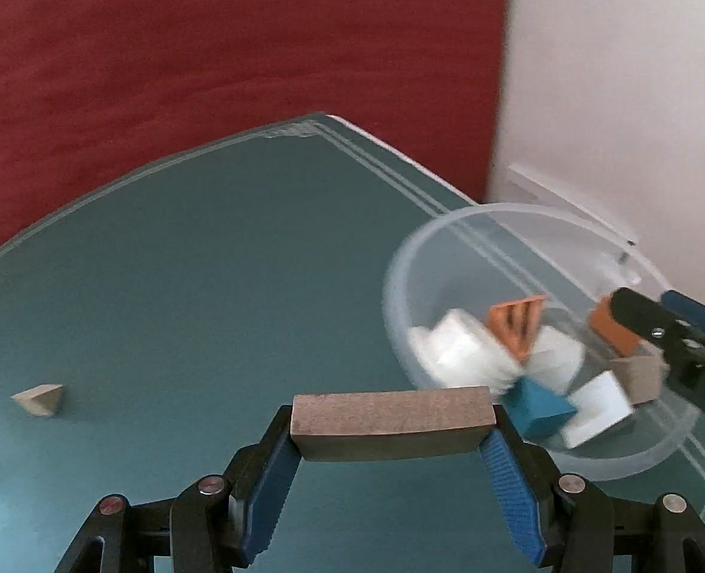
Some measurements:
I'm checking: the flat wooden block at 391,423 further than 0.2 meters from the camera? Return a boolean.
False

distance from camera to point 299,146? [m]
0.457 meters, roughly.

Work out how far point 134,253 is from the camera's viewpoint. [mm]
It's about 315 millimeters away.

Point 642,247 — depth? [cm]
The camera is 61.5 centimeters from point 642,247.

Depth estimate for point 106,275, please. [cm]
It's 29.5 centimeters away.

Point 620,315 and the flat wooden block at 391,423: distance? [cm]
~13.2 centimeters

